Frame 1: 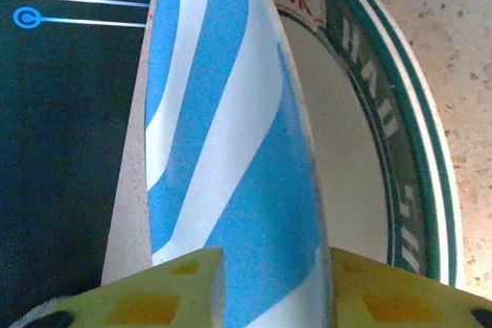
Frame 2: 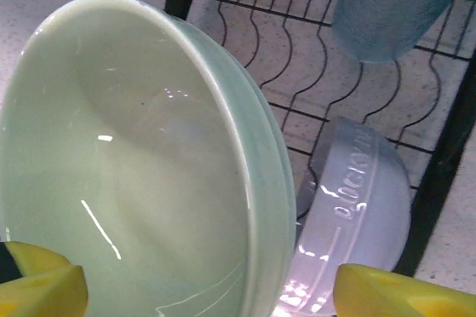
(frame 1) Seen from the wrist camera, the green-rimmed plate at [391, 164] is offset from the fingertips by 1.3in right.
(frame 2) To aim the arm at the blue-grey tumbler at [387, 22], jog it 5.2in right and 2.1in up.
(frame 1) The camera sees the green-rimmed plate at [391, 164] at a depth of 4.1in.
